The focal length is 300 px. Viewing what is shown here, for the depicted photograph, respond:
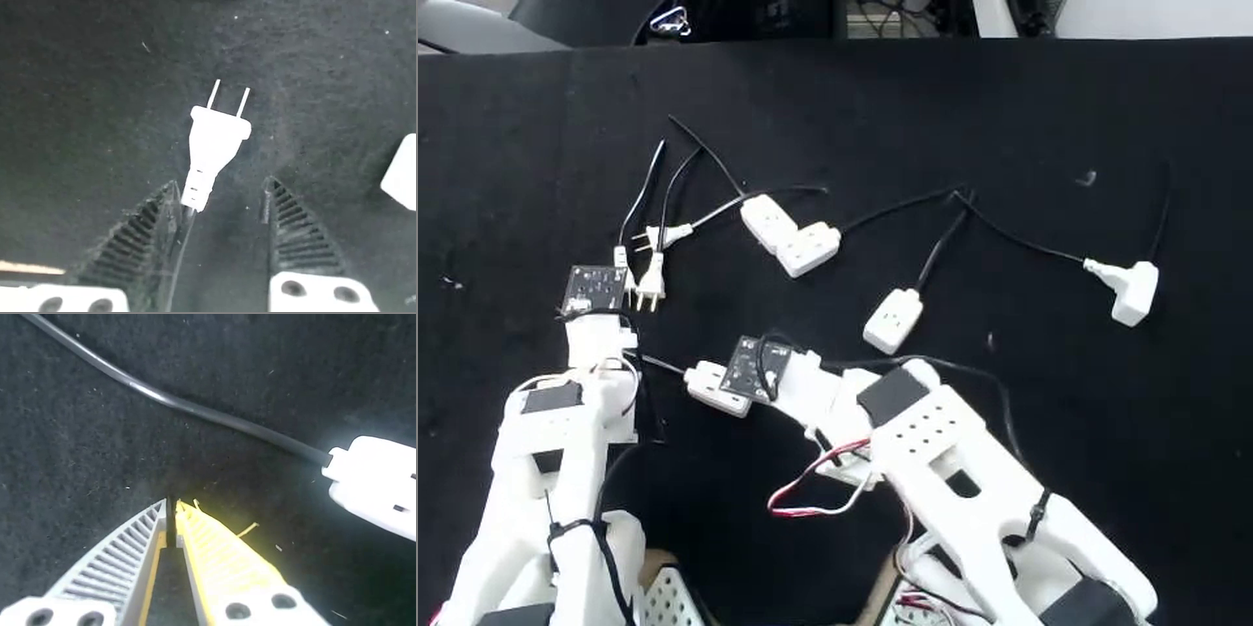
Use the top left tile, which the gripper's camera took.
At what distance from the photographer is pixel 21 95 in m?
0.127

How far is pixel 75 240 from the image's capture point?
0.156 meters

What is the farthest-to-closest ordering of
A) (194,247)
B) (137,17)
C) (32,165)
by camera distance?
(194,247), (32,165), (137,17)

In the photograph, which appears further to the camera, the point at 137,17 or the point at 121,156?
the point at 121,156

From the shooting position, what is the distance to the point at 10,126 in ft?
0.433

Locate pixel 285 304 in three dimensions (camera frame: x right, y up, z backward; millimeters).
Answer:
(18, -35, -72)

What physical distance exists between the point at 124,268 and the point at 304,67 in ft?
0.338

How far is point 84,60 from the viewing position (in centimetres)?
12.3

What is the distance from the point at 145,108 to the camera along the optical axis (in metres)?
0.132

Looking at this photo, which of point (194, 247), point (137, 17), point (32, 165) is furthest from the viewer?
point (194, 247)

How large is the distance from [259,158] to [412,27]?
0.268 feet

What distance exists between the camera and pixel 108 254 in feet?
0.292

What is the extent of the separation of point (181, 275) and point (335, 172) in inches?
3.77

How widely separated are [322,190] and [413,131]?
0.048 metres

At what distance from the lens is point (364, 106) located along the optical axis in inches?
5.34

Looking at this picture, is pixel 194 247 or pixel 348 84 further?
pixel 194 247

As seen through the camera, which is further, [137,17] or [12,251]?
[12,251]

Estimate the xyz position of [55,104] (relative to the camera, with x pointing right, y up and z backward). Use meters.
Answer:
(-0.065, 0.022, -0.129)

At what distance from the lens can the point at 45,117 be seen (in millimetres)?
131

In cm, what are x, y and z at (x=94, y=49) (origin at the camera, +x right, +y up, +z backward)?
(-4.5, 4.3, -12.2)

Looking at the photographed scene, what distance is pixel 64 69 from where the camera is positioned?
12.4cm

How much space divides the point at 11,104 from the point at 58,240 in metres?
0.071

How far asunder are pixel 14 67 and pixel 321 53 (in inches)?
4.92
